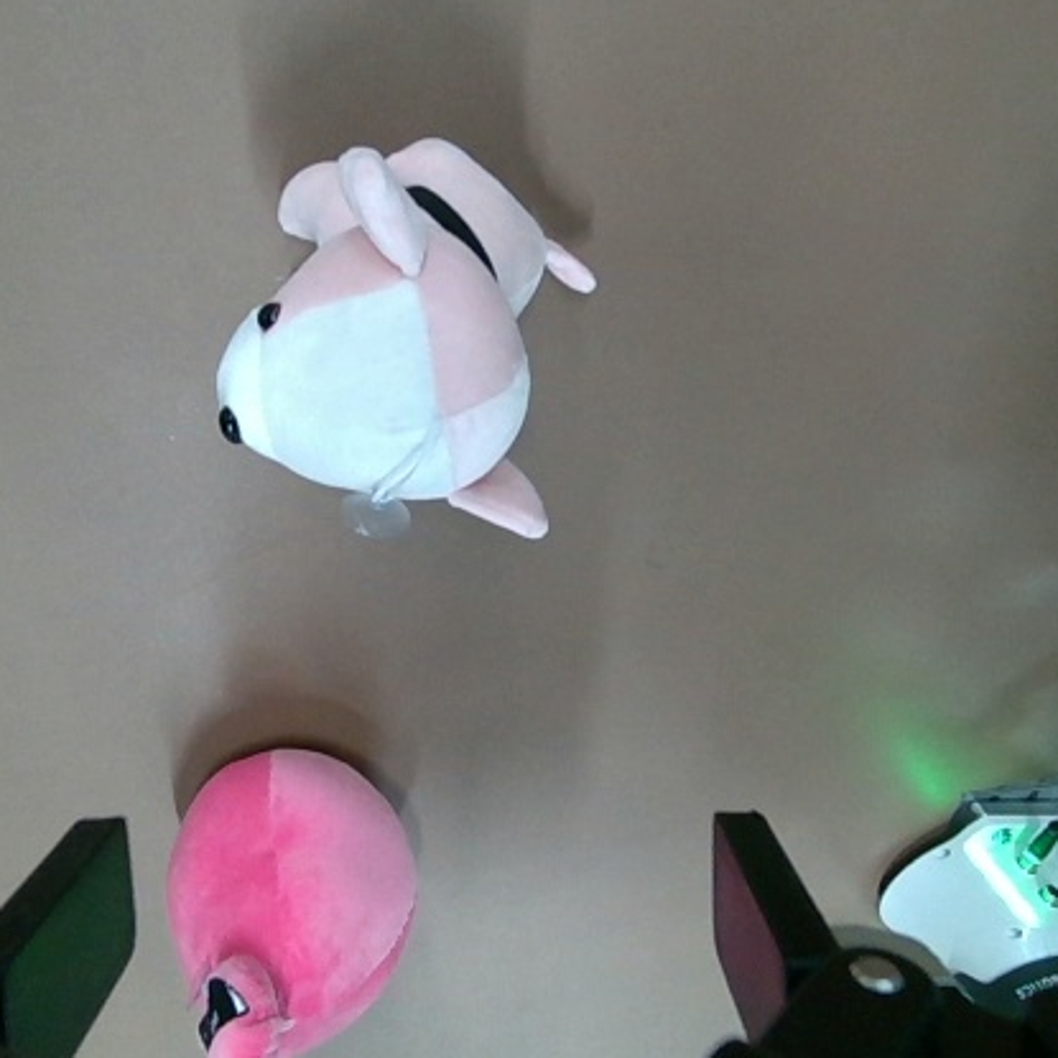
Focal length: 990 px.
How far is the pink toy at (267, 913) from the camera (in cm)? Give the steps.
True size ≈ 14.7 cm
Opposite edges: (169, 913), (414, 913)
Size in the image = 414 - 169 = 245 px
Distance from the camera = focal length * true size / size in the image = 990 * 14.7 / 245 = 59.4 cm
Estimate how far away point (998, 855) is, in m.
0.804
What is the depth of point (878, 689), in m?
0.719
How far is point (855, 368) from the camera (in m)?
0.563
